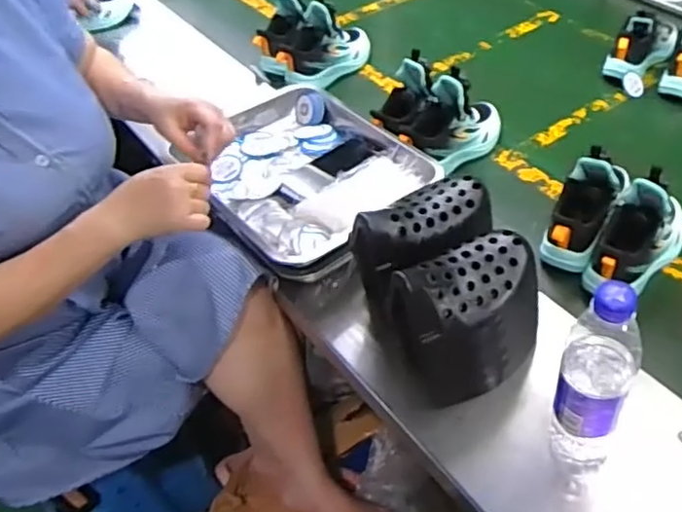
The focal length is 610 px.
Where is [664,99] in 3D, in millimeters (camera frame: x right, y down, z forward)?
(574, -280, 994)

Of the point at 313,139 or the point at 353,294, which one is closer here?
the point at 353,294

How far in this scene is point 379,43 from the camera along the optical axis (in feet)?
4.125

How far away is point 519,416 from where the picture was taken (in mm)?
632

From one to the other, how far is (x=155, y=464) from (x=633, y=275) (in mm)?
888

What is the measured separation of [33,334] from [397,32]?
863mm

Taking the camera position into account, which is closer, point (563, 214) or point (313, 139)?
point (563, 214)

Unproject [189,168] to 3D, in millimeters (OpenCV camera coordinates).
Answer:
(-156, -94, 706)

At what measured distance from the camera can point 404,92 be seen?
0.963 m

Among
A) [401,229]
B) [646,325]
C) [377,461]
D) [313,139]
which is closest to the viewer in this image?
[401,229]

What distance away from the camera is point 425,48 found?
1.224m

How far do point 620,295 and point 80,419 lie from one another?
28.37 inches

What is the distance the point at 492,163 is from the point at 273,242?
1.233ft

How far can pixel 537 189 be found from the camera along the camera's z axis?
34.66 inches

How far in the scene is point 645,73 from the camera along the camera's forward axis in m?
1.038

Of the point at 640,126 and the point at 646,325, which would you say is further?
the point at 640,126

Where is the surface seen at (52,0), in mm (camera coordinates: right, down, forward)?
(-321, -293, 785)

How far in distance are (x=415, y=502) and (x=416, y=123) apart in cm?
62.0

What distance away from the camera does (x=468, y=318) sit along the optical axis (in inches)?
22.80

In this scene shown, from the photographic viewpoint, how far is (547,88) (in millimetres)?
1105

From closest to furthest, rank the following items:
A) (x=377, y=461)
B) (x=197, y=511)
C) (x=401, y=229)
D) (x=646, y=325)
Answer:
1. (x=401, y=229)
2. (x=646, y=325)
3. (x=377, y=461)
4. (x=197, y=511)

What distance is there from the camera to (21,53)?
0.712 m

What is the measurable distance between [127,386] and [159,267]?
0.178m
